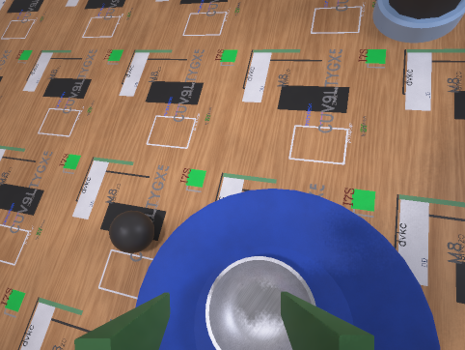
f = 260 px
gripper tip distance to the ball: 124 mm.
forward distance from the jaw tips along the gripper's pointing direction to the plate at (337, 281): 63 mm.
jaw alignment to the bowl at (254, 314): Right 25 mm, then down 37 mm.
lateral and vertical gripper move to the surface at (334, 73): Right 124 mm, then up 208 mm.
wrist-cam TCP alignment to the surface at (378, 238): Right 126 mm, then up 33 mm.
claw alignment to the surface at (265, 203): Right 38 mm, then up 61 mm.
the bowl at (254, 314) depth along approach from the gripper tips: 65 mm.
